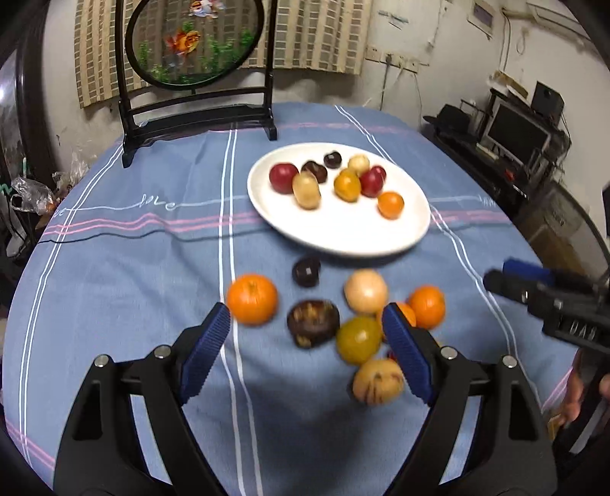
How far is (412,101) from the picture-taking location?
1103 mm

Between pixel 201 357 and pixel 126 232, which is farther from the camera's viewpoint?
pixel 126 232

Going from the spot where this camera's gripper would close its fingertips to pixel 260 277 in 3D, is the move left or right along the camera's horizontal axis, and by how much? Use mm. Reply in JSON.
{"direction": "left", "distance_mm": 39}

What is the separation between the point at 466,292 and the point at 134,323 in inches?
14.98

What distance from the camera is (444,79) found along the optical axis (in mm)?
997

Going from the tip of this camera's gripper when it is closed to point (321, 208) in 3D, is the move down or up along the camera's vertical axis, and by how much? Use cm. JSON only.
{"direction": "up", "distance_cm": 8.0}

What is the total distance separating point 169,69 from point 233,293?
494 millimetres

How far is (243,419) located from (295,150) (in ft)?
1.245

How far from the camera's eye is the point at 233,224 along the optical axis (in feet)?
0.935

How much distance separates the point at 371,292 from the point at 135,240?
28.5cm

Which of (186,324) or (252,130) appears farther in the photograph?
(252,130)

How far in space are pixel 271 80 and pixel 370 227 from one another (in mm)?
400

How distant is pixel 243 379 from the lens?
0.165 meters

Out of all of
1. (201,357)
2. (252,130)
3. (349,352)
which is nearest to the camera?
(201,357)

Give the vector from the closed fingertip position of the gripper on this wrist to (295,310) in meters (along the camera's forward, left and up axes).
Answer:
(0.067, 0.008, -0.024)

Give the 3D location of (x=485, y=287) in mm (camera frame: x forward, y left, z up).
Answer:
(130, -130, -32)

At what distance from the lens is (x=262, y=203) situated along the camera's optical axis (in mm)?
290

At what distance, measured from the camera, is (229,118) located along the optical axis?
0.471 meters

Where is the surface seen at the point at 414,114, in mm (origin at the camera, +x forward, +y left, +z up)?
(1169, -670, 780)

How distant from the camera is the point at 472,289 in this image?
0.243 m

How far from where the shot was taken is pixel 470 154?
917mm

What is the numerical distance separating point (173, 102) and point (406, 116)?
127.7cm

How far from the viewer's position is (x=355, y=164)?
0.361 m

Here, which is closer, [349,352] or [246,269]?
[349,352]

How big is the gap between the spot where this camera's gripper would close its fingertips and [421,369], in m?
0.077

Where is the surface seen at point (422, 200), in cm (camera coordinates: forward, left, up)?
(31.4, -17.6, 6.2)

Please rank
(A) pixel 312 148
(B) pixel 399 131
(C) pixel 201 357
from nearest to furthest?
(C) pixel 201 357 → (A) pixel 312 148 → (B) pixel 399 131
